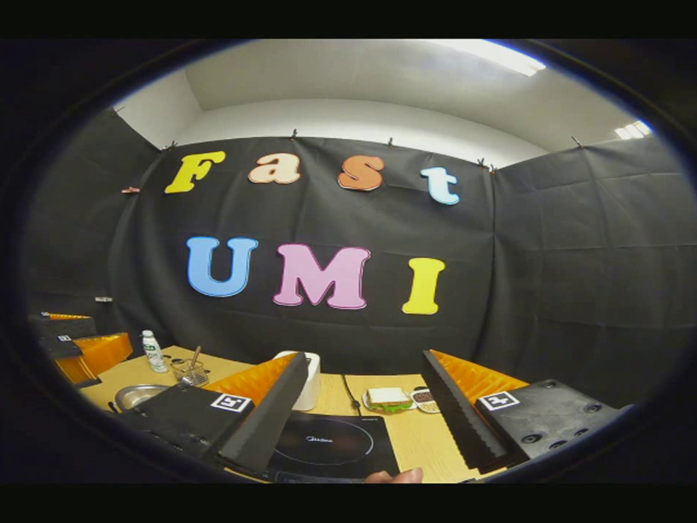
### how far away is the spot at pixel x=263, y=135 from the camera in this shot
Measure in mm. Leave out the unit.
952

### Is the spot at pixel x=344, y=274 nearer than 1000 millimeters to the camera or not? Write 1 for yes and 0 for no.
1

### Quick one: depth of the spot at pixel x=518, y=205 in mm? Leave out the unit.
704

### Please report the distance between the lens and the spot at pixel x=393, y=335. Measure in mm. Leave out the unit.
790

